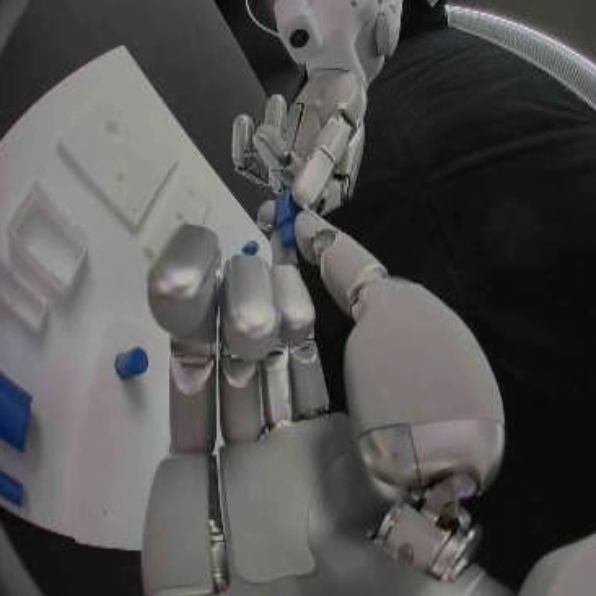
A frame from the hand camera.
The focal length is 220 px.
### Give me the range from the camera to the point at (471, 209). No need to be exact. Tell me briefly.
Somewhere near 633 mm.

### How far is the point at (486, 202) from the point at (495, 254)? No need to be exact. Tell me briefly.
roughly 196 mm

### I'd like the distance from the camera to the point at (166, 201). No need to be exact. Answer in a sentence.
That's 233 mm.

### Give me the range from the camera to the point at (495, 254). No need to be exact. Answer in a sentence.
The depth is 537 mm.

